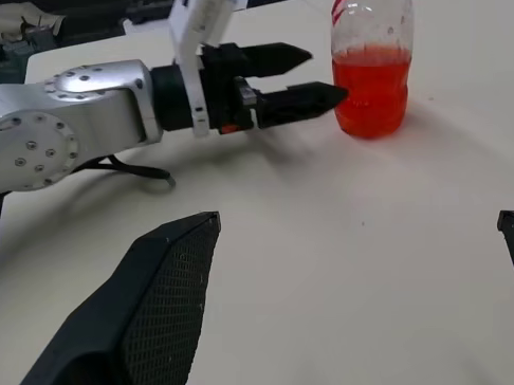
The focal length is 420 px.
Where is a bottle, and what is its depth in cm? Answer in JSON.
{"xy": [371, 41], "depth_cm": 29.7}
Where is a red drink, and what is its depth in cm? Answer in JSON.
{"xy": [373, 71], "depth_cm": 30.9}
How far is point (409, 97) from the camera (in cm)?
39.3
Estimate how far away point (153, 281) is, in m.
0.066
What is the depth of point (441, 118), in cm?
36.3
